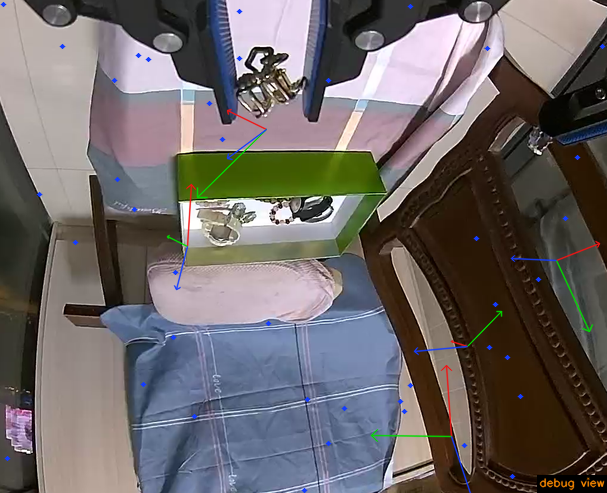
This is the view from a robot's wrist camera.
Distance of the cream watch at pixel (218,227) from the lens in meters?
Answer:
Around 0.597 m.
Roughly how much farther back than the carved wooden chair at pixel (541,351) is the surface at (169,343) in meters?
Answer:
Around 0.785 m.
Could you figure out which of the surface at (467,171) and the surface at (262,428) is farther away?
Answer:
The surface at (262,428).
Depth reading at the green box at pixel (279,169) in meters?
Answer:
Around 0.461 m.
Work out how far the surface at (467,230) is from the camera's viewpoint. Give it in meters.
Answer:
Around 0.439 m.
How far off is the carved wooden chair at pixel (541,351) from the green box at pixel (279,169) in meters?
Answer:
Around 0.399 m.
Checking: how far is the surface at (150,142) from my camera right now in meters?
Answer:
Around 0.405 m.
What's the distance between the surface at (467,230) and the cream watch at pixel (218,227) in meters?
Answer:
Around 0.386 m.
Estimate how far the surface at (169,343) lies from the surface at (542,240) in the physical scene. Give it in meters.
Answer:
Around 1.607 m.
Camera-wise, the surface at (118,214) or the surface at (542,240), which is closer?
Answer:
The surface at (118,214).
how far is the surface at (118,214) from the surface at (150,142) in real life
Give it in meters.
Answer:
Around 0.977 m.
